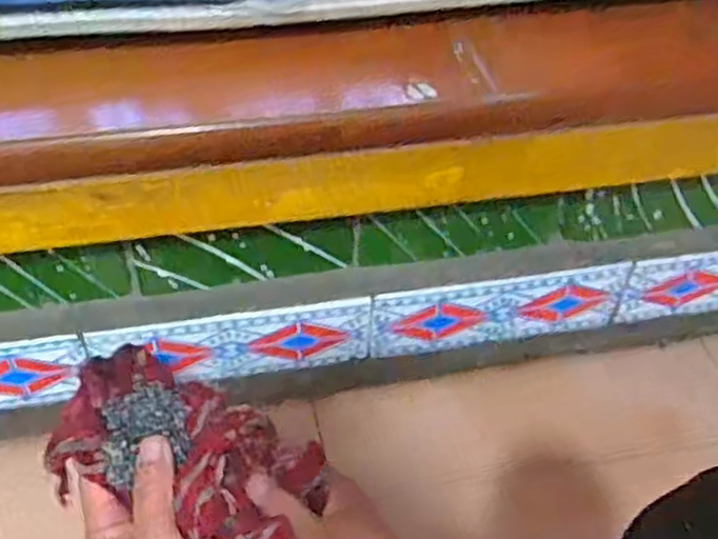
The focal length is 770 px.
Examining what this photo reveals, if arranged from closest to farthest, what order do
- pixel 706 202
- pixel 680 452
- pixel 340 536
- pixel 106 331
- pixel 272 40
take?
pixel 340 536 < pixel 272 40 < pixel 106 331 < pixel 706 202 < pixel 680 452

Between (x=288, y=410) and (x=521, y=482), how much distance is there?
1.119 feet

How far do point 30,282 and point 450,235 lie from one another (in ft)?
0.917

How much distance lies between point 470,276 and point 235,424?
0.214m

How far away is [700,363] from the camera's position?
1.064 metres

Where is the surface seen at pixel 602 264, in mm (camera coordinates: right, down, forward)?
(183, -3, 587)

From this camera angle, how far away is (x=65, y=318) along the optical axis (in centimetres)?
50.0

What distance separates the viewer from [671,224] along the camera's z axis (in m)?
0.578

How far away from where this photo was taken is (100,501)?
15.25 inches

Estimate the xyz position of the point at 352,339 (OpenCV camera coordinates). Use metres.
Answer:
(-0.005, 0.051, 0.560)

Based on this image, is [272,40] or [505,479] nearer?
[272,40]

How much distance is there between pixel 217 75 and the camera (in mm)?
449

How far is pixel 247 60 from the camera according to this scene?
1.476 ft

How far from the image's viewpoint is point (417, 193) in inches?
18.56

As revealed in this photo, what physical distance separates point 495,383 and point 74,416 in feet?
2.567

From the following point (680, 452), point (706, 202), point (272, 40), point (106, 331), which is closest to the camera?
point (272, 40)

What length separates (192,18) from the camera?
44.0 cm

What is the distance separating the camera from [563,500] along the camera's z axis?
1049 millimetres

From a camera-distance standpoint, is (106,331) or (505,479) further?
(505,479)

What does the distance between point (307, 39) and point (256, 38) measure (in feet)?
0.097

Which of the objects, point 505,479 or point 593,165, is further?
point 505,479

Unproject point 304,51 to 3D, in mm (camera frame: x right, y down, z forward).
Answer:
(-32, -126, 451)

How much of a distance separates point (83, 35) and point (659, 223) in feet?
1.352
